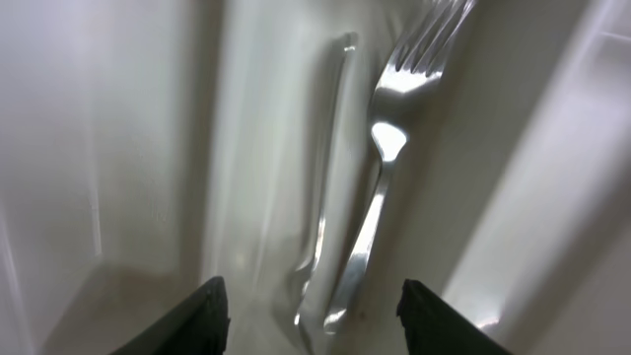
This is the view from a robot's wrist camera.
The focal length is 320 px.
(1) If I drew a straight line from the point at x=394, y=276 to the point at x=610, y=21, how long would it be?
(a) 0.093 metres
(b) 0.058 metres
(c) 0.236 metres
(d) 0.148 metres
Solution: d
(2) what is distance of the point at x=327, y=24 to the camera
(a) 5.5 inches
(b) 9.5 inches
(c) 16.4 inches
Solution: a
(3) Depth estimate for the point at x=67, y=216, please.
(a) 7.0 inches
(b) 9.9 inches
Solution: a
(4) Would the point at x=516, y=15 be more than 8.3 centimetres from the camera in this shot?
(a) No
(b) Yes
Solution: b
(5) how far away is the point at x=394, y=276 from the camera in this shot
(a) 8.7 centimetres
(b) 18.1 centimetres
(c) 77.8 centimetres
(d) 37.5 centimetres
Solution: b
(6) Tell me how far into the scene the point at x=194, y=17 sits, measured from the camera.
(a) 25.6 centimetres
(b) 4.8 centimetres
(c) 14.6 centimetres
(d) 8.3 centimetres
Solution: c
